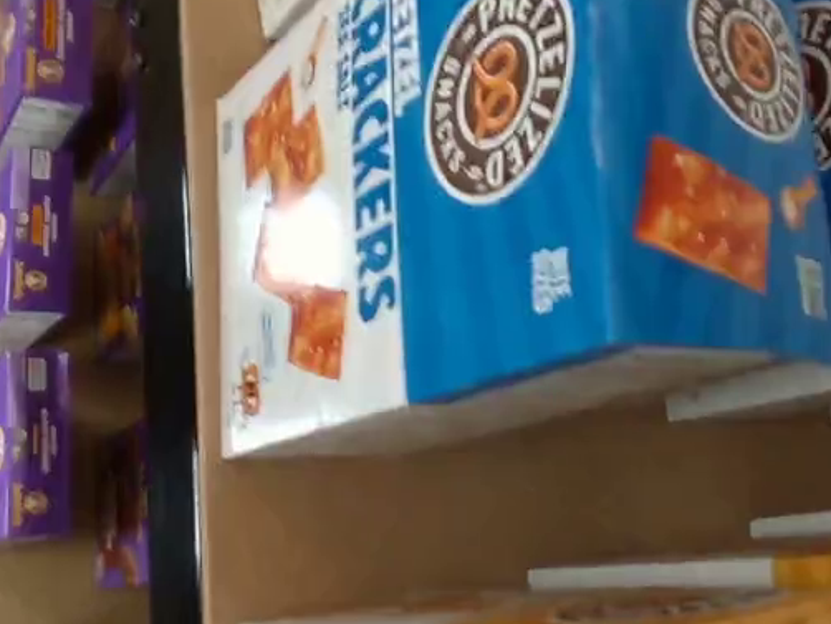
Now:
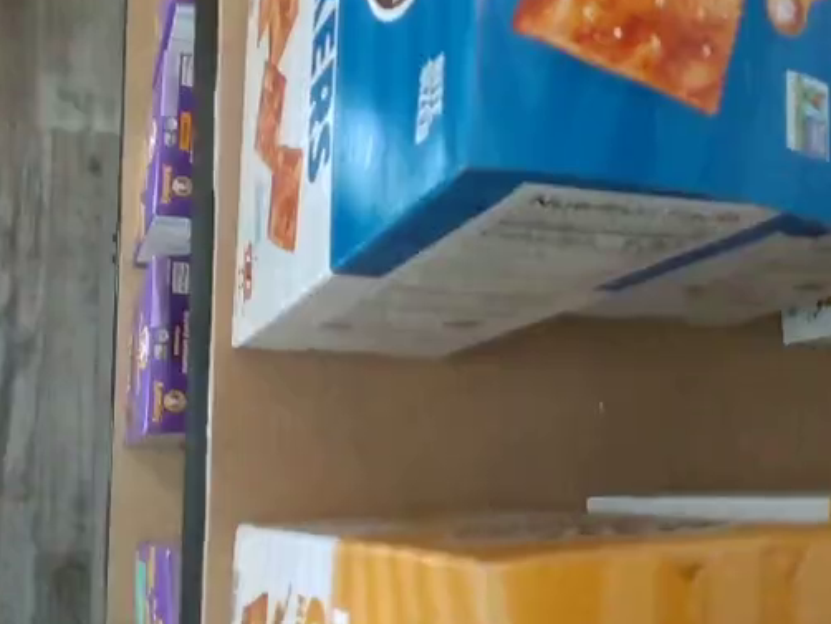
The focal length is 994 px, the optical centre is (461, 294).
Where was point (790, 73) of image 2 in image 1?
[798, 257]
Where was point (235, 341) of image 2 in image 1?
[228, 453]
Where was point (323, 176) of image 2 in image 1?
[387, 319]
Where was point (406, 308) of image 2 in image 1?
[432, 422]
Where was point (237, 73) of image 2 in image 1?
[211, 203]
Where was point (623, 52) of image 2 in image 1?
[705, 251]
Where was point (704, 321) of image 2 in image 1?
[609, 407]
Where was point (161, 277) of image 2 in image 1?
[16, 374]
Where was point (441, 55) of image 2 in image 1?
[562, 249]
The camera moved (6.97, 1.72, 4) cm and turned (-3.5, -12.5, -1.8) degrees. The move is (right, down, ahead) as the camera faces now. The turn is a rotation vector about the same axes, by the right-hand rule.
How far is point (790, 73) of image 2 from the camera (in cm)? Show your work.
Same point in image 1: (798, 257)
Lens distortion: small
Corrected for the turn = (798, 257) rotated by (3.5, 12.5, 1.8) degrees = (1068, 204)
Disparity in x = 1068 - 790 = 278 px
Pixels from centre = 1068 - 461 = 607 px
Depth = (focal length * move right - pixels from centre * move ahead) / disparity = (994 * 6.97 - 607 * 4) / 278 = (6928.18 - 2428) / 278 = 4500.18 / 278 = 16.2 cm
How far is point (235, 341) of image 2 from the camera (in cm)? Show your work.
Same point in image 1: (228, 453)
Lens distortion: small
Corrected for the turn = (228, 453) rotated by (3.5, 12.5, 1.8) degrees = (446, 384)
Disparity in x = 446 - 235 = 211 px
Pixels from centre = 446 - 461 = -15 px
Depth = (focal length * move right - pixels from centre * move ahead) / disparity = (994 * 6.97 - (-15) * 4) / 211 = (6928.18 - (-60)) / 211 = 6988.18 / 211 = 33.1 cm
